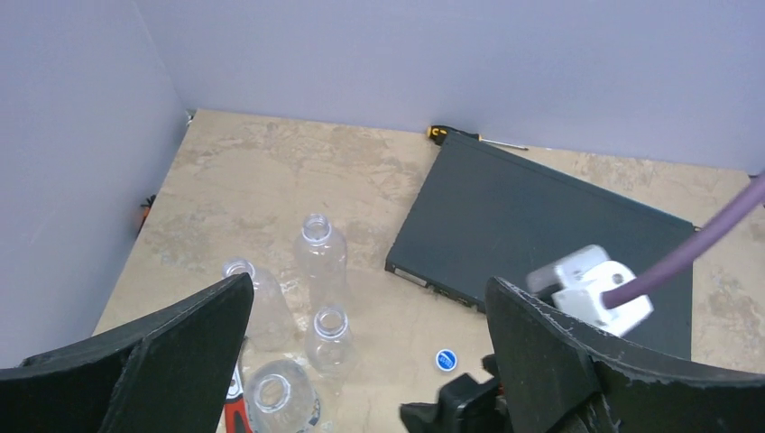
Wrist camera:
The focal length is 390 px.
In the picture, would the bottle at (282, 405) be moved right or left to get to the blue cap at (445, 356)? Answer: Right.
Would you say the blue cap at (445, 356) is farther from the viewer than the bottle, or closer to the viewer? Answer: Farther.
